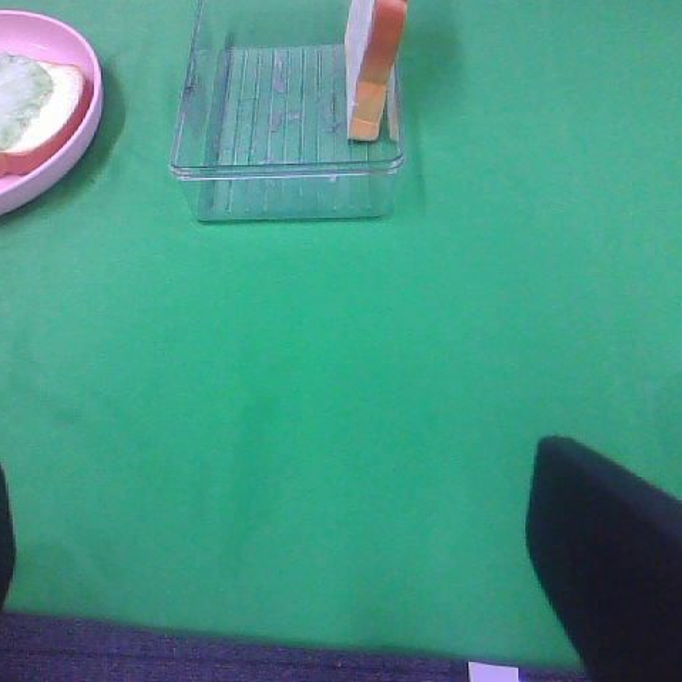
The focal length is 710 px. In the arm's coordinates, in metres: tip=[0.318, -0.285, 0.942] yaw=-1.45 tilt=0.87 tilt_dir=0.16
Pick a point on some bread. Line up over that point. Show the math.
Bread: at (375, 61)
Spot straight below the gripper: (268, 626)
Offset right in the image ≈ 0.067 m
Offset up in the image ≈ 0.292 m
Image right, in the arm's axes = (cos(yaw), sin(yaw)) = (cos(-1.45), sin(-1.45)) = (0.121, -0.993)
Image up, in the arm's axes = (-sin(yaw), cos(yaw)) = (0.993, 0.121)
Move = offset right × image right + offset up × image up = 0.067 × (0.121, -0.993) + 0.292 × (0.993, 0.121) = (0.298, -0.031) m
Target = tip + move = (0.318, -0.285) + (0.298, -0.031) = (0.616, -0.316) m
Length of the move = √(0.298² + (-0.031)²) = 0.300 m
Lined up before the move (within 0.02 m)? 0.300 ≥ 0.02, so no
